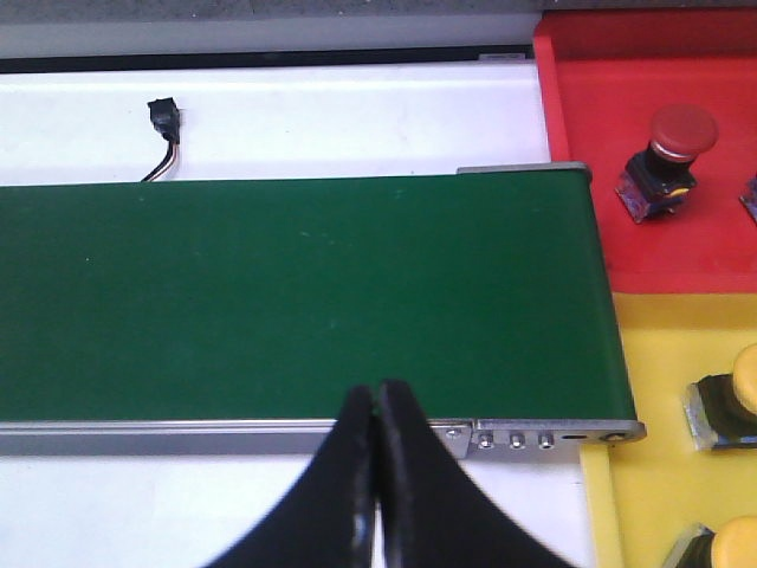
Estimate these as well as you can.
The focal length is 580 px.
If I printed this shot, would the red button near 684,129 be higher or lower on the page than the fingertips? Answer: Higher.
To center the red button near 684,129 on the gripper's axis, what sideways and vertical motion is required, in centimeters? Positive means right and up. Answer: 18, 3
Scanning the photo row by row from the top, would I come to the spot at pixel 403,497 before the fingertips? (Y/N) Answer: N.
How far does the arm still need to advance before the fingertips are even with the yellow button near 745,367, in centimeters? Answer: 15
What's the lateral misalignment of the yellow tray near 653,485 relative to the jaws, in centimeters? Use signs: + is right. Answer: 15
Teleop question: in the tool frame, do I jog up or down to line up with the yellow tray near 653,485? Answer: down
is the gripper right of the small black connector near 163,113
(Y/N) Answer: Y.
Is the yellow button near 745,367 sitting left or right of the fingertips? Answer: right
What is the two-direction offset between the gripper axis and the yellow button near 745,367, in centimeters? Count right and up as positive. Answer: 17, -7
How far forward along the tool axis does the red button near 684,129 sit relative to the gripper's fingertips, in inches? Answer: 10
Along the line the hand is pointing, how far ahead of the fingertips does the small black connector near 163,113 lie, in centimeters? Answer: 38
